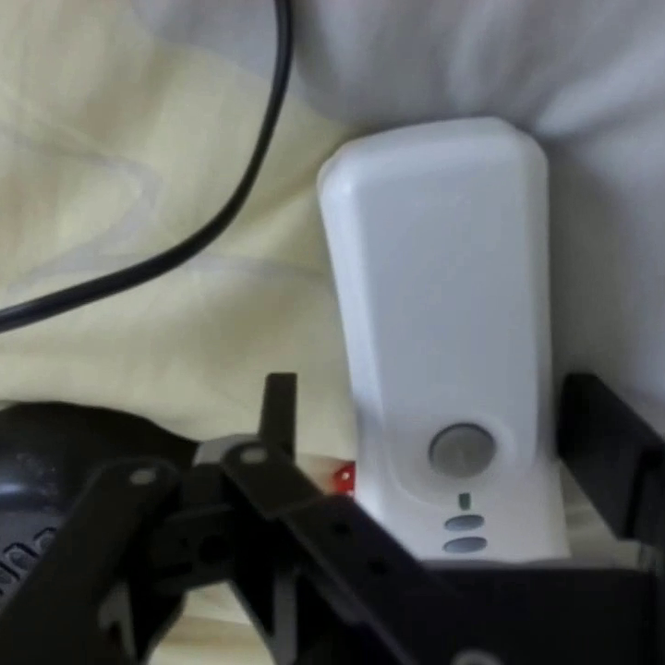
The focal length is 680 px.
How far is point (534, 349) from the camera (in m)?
0.146
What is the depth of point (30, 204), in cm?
17.0
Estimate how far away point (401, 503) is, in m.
0.166
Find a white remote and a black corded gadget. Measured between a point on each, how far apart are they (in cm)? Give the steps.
White remote: at (450, 305), depth ≈ 14.4 cm
Black corded gadget: at (21, 476), depth ≈ 19.2 cm
Difference across the image ≈ 12.0 cm
Depth difference = 19.2 - 14.4 = 4.8 cm
Distance = √(difference across the image² + depth difference²) = √(12.0² + 4.8²) = 12.9 cm
